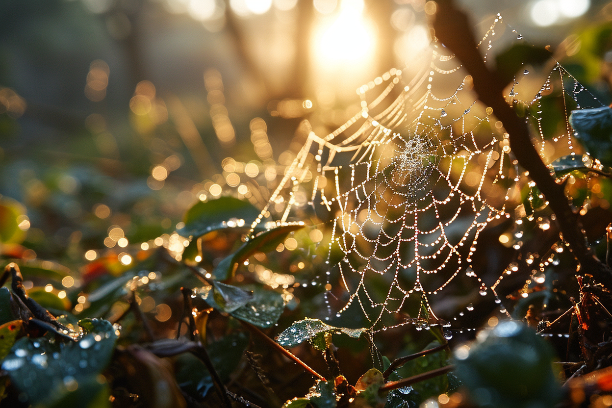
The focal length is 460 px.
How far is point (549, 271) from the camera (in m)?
0.290
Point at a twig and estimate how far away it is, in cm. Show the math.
Pixel: (281, 349)
Endpoints: (241, 320), (326, 380)
Apparent size = √((326 − 241)² + (380 − 320)²) = 104 px
Physical size ≈ 5.5 cm
Distance from the camera = focal length × physical size / apparent size = 460 × 5.5 / 104 = 24.3 cm
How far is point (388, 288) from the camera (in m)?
0.335
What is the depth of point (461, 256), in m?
0.341
